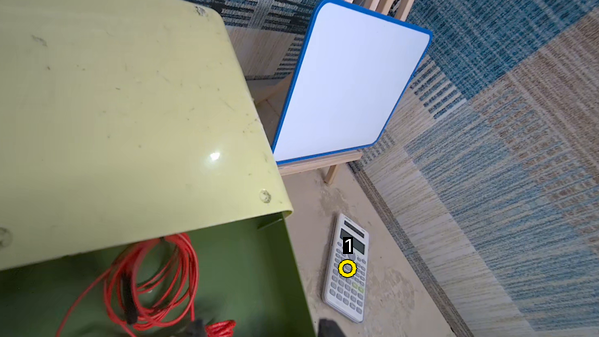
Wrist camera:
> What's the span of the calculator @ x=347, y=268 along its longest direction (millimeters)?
168 mm
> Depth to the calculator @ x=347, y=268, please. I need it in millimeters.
475 mm
